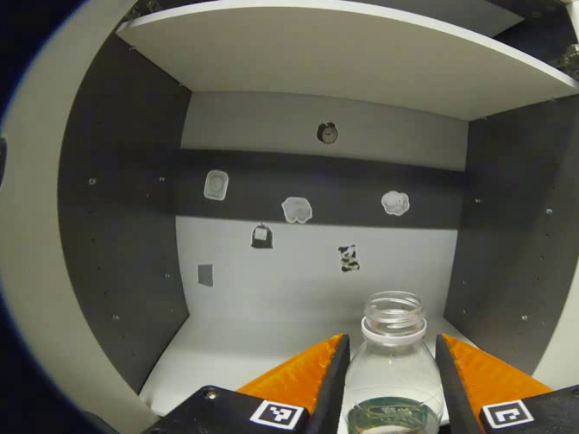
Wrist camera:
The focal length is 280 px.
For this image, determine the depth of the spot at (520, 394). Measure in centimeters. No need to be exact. 5 centimeters.
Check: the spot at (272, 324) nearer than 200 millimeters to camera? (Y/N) N.
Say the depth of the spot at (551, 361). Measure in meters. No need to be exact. 0.15 meters.
